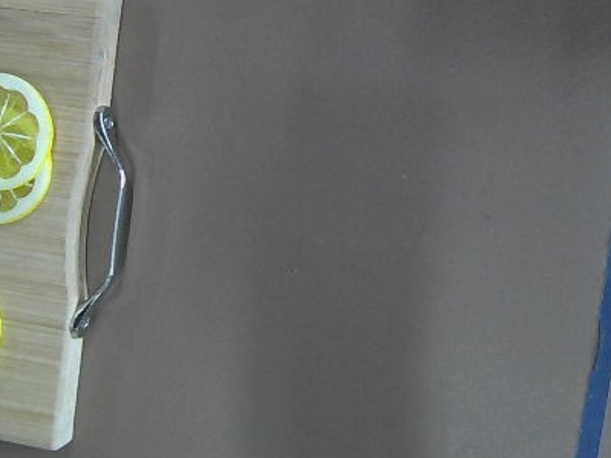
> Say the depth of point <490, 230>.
That's 0.35 metres.
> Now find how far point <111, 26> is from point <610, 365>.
0.30 metres or so.
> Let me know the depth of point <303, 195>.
It's 0.37 metres away.
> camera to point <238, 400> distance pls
I'd say 0.38 metres.
